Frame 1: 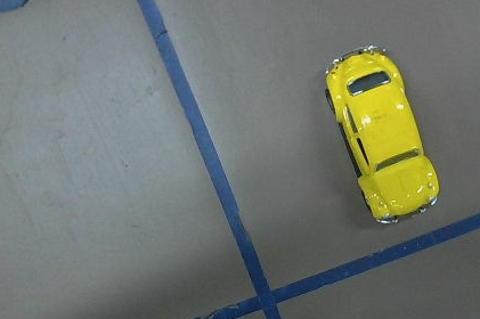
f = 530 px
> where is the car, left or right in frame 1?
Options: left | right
right
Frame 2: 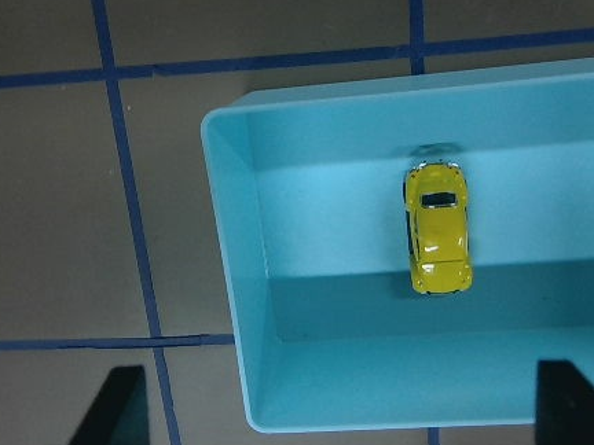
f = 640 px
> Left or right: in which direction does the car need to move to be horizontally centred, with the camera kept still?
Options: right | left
left
